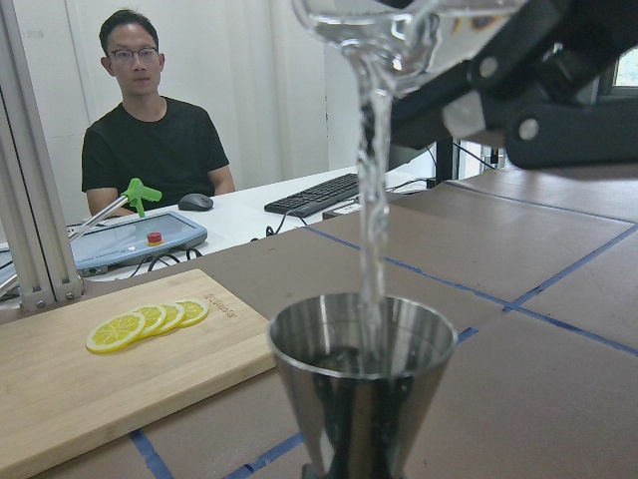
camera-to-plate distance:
plate not found
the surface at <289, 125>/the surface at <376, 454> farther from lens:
the surface at <289, 125>
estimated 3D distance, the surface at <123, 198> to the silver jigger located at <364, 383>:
1.151 m
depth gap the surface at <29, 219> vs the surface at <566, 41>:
0.417 m
